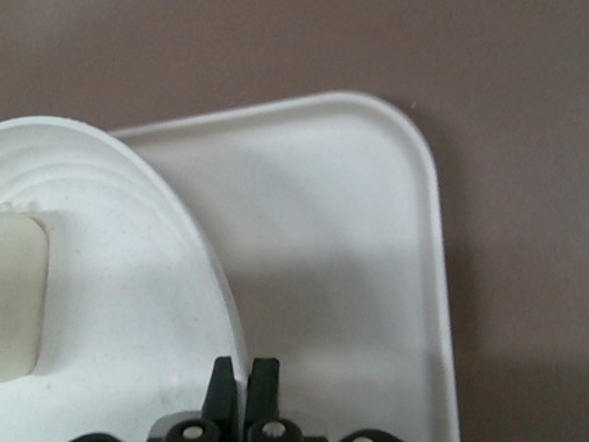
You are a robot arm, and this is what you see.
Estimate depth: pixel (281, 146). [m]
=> 0.19 m
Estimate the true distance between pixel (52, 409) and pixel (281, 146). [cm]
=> 13 cm
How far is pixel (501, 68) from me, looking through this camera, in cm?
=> 17 cm
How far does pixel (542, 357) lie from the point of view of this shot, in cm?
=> 16 cm
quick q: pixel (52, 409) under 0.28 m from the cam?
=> yes
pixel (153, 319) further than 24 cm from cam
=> no
